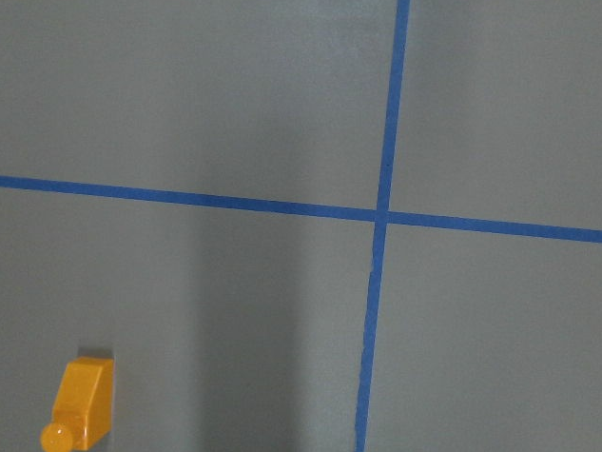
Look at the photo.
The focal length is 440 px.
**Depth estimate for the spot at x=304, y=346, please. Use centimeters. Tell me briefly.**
Around 37.4 centimetres.

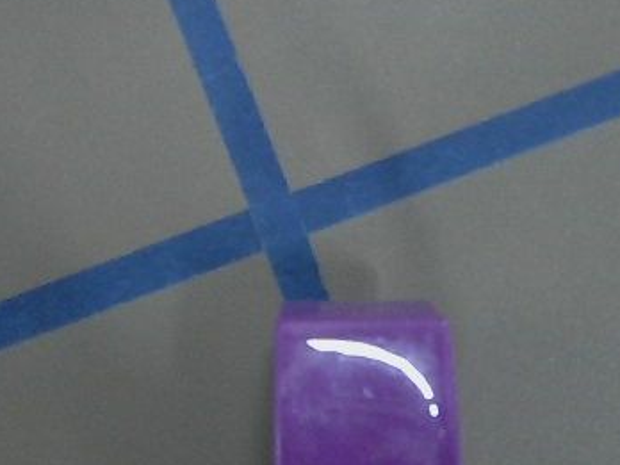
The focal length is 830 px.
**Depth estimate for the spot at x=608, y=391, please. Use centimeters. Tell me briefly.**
Around 18.6 centimetres.

